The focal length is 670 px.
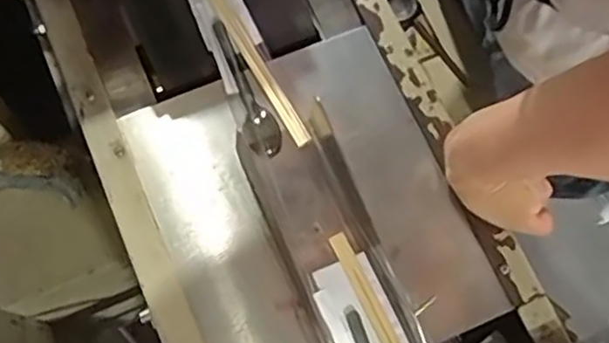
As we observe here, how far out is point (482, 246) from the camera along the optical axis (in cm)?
55.8

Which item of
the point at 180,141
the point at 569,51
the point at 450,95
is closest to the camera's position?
the point at 569,51

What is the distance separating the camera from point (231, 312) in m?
0.519

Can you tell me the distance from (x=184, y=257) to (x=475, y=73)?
39.9 cm

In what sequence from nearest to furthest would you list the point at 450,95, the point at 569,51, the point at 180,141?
the point at 569,51 → the point at 180,141 → the point at 450,95

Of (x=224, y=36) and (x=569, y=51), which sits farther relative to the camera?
(x=224, y=36)

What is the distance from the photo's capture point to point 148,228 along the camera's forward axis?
530 millimetres

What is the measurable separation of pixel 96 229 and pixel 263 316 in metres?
0.244

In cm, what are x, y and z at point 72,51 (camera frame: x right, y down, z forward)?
(-20.2, -10.4, 56.0)

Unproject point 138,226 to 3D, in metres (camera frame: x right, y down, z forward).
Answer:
(-0.136, 0.044, 0.530)

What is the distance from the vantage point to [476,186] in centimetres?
52.7

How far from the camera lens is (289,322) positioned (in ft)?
1.703

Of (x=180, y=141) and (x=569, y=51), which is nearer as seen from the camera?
(x=569, y=51)

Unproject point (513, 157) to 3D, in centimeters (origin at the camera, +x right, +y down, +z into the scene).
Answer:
(13.7, -1.0, 45.7)

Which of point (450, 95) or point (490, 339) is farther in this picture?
point (450, 95)

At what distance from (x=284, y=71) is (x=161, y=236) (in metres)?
0.180

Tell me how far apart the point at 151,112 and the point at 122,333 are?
0.723 metres

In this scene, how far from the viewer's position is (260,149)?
556 millimetres

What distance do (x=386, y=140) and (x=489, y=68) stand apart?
227mm

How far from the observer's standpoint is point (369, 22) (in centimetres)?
60.5

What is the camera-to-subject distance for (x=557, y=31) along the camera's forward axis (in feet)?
1.650

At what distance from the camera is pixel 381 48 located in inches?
23.55

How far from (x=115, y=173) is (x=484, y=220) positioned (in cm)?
30.5
